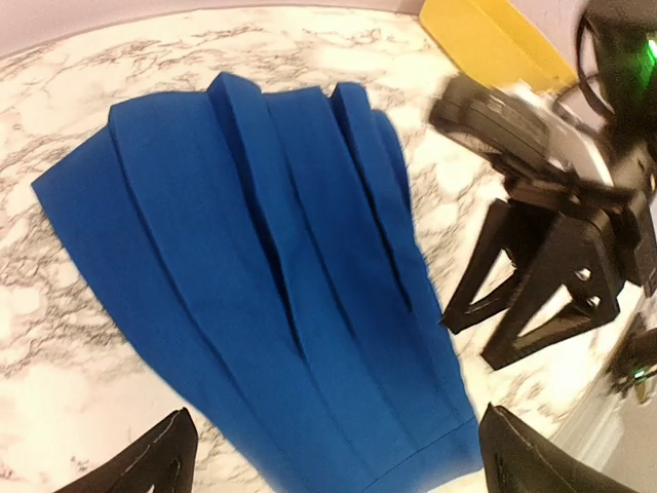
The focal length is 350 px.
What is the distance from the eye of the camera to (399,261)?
11.30 inches

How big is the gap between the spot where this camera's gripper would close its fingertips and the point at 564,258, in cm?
12.4

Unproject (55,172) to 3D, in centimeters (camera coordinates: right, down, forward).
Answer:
(-24.7, -7.2, 23.2)

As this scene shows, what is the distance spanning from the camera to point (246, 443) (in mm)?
209

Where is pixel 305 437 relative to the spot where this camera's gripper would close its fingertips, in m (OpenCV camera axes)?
(-0.021, 0.073, 0.121)

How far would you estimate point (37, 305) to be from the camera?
206 millimetres

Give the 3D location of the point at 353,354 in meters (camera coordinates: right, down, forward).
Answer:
(0.014, 0.078, 0.258)

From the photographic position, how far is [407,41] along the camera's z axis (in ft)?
1.679

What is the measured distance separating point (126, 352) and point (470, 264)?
247 millimetres

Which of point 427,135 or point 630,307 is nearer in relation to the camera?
point 427,135

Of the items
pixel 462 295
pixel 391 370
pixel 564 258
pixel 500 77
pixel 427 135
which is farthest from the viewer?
pixel 500 77

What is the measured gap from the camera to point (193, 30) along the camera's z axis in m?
0.367

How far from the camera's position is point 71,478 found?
16.8cm

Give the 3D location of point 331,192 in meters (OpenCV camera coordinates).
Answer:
(-0.003, -0.052, 0.292)

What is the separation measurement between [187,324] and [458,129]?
20.7 centimetres

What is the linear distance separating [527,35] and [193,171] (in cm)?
69.8

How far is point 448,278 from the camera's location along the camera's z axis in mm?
343

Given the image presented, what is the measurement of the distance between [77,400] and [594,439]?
58.5 cm

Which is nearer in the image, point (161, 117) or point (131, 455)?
point (131, 455)

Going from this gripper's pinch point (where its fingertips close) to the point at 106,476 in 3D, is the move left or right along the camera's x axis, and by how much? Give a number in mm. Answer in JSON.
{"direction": "left", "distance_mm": 51}

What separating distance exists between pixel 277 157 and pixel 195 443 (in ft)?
0.767

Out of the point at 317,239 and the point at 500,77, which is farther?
the point at 500,77

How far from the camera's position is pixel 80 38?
1.005 ft

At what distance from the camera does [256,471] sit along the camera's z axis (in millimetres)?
220

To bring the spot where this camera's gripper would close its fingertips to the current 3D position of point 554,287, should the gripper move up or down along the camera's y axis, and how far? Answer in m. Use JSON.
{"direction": "up", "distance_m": 0.037}

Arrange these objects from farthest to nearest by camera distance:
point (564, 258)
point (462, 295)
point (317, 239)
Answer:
1. point (317, 239)
2. point (462, 295)
3. point (564, 258)

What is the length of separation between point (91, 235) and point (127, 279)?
0.051m
